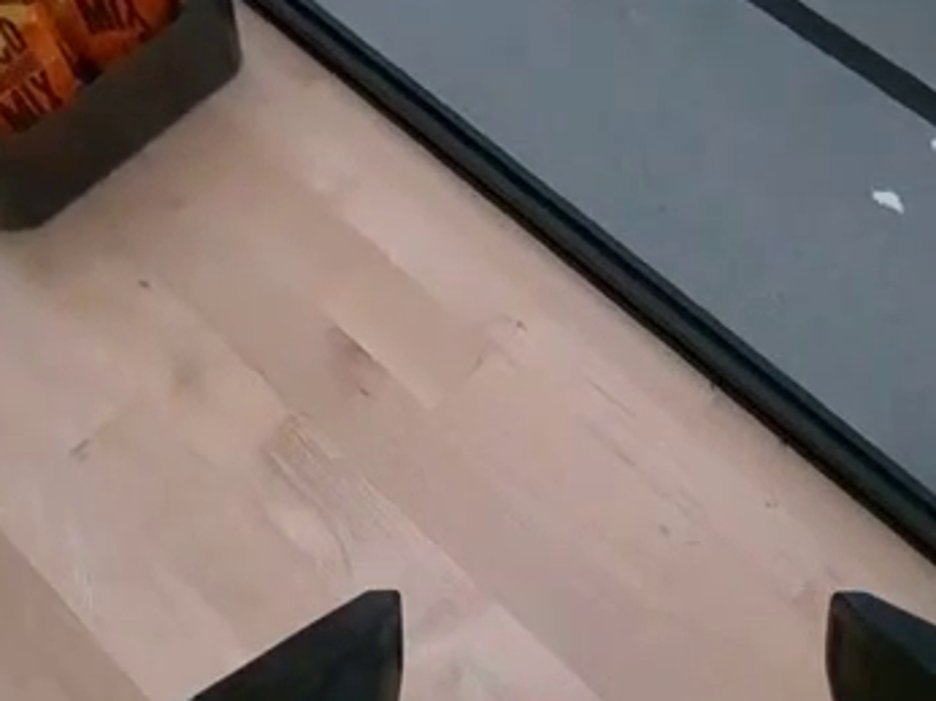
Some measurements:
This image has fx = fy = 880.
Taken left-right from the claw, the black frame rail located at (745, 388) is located 0.10 metres right.
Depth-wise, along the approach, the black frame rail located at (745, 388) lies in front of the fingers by 0.33 metres.
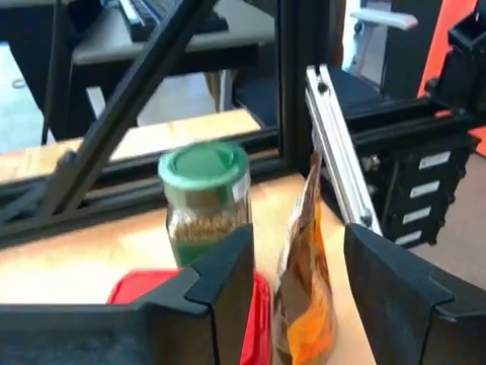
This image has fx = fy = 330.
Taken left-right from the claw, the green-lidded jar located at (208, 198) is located 0.04 metres left.
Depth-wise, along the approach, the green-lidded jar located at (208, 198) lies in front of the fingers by 0.05 metres.
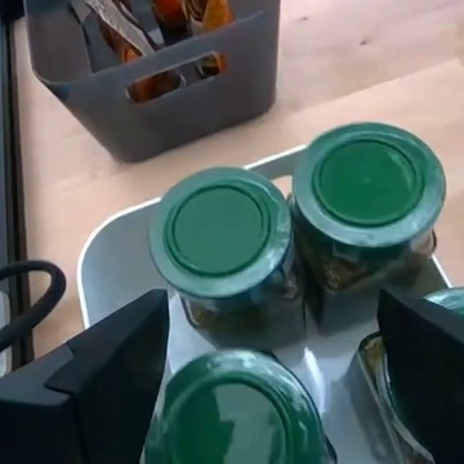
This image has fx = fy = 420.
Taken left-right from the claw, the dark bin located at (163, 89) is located 0.05 metres left.
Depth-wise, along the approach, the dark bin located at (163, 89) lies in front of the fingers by 0.15 metres.
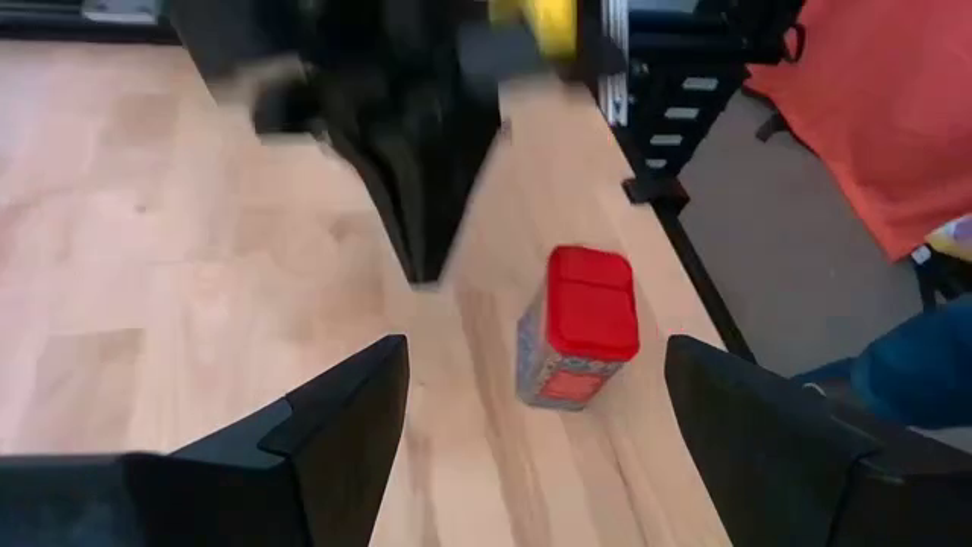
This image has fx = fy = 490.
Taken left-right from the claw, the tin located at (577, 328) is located 0.03 metres right.
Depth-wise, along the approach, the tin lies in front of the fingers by 0.12 metres.
